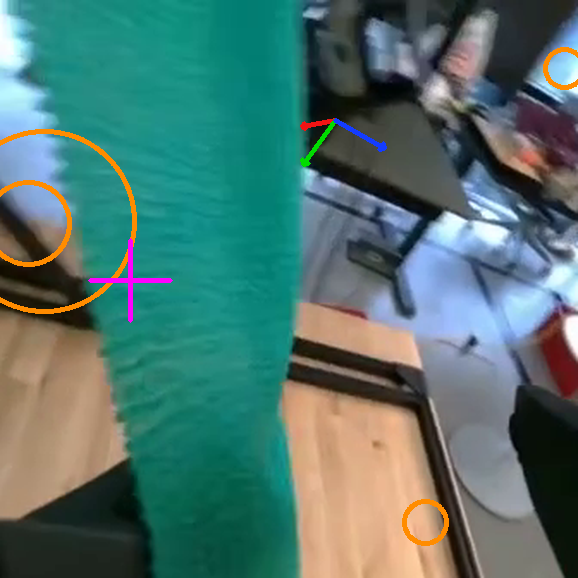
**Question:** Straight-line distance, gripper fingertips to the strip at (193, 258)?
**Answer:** 58mm

